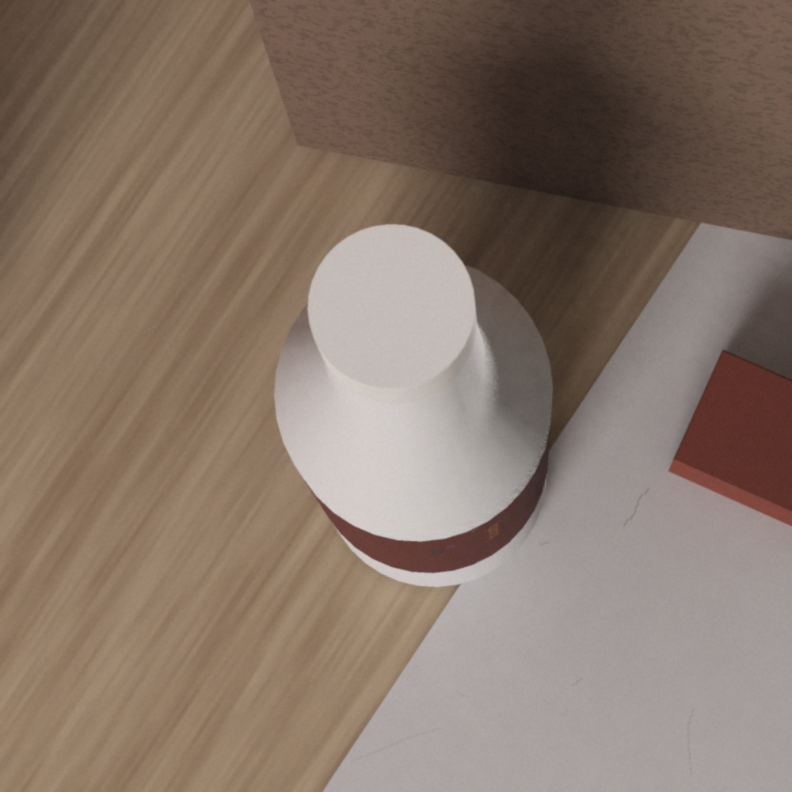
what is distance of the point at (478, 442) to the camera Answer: around 51.9 cm
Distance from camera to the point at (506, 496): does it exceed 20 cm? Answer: yes
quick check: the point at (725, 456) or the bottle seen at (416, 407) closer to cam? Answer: the bottle seen at (416, 407)
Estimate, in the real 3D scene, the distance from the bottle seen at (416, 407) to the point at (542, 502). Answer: around 19.6 cm
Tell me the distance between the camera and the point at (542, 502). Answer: around 67.0 cm
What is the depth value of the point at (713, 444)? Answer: around 65.9 cm
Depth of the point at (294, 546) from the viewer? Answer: around 68.3 cm
